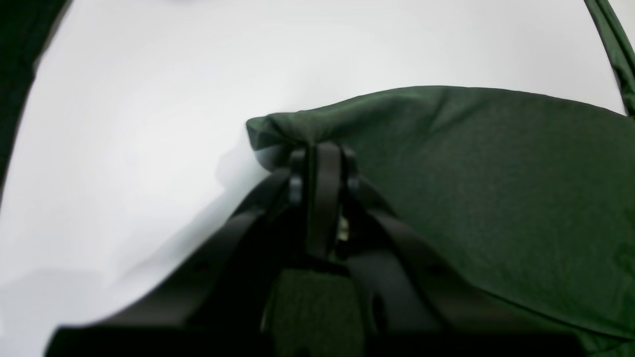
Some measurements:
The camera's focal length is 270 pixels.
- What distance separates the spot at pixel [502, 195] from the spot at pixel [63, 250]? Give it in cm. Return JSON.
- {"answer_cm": 27.4}
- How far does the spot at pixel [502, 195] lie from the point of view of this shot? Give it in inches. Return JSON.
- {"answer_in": 8.0}
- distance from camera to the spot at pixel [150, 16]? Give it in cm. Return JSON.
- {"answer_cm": 16.5}
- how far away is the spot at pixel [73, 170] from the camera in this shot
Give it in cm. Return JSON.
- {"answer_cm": 13.9}
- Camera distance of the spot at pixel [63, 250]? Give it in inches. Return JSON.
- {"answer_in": 5.2}
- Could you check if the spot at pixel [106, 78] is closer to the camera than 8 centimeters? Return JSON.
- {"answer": false}
